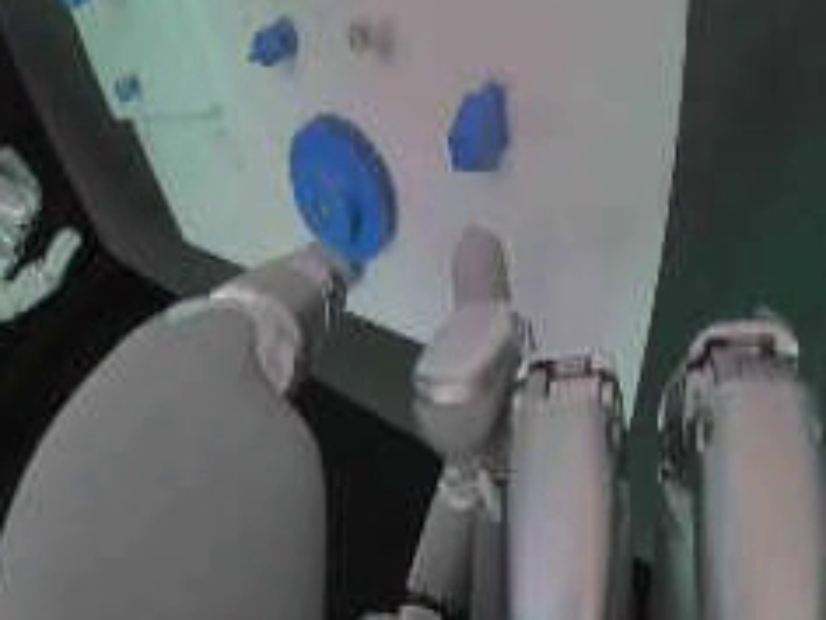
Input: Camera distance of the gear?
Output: 20.5 centimeters
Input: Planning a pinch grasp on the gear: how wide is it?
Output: 5.8 centimeters
